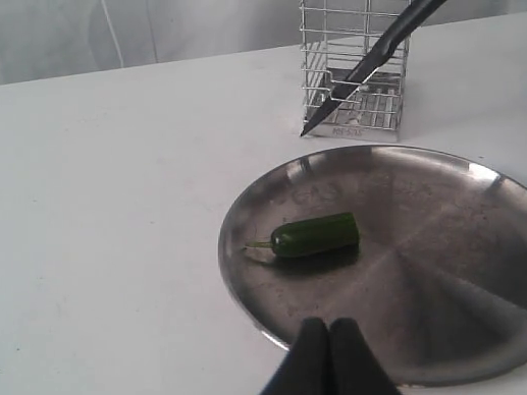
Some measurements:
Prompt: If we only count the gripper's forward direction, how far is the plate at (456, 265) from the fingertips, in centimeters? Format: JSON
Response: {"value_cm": 22.6}

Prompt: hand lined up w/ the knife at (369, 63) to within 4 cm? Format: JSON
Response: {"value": false}

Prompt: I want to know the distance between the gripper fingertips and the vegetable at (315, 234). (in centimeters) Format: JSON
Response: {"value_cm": 23.8}

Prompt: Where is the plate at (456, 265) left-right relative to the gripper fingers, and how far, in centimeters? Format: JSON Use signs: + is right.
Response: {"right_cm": 9.5}

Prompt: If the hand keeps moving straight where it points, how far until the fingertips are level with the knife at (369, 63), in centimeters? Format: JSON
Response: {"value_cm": 39.3}

